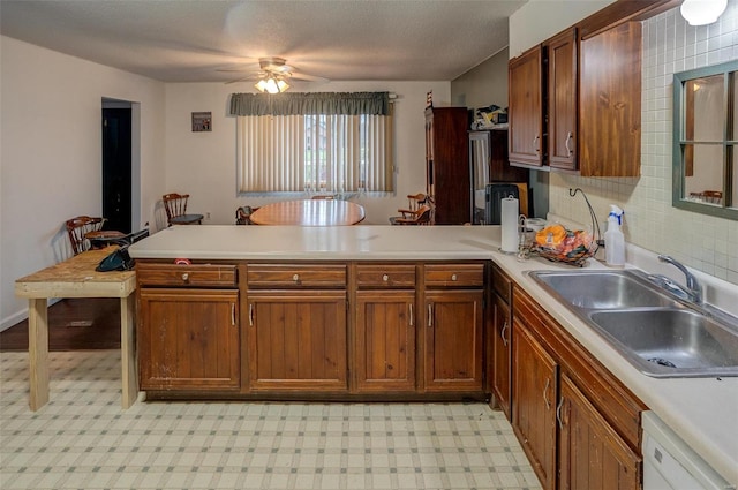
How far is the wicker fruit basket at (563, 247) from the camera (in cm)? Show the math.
Opposite edges: (534, 236), (595, 251)
Actual size ~ 28.7 cm
Size in pixels = sqrt((595 - 534)**2 + (251 - 236)**2) = 63 px
Focal length ~ 560 px
Depth = focal length * actual size / size in pixels = 560 * 28.7 / 63 = 255.1 cm
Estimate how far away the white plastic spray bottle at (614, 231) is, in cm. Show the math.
Opposite edges: (612, 204), (616, 266)
Actual size ~ 27.1 cm
Size in pixels = sqrt((616 - 612)**2 + (266 - 204)**2) = 62 px
Depth = focal length * actual size / size in pixels = 560 * 27.1 / 62 = 244.8 cm
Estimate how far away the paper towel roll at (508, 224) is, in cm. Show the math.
Opposite edges: (510, 196), (510, 253)
Actual size ~ 28.4 cm
Size in pixels = 253 - 196 = 57 px
Depth = focal length * actual size / size in pixels = 560 * 28.4 / 57 = 279.0 cm
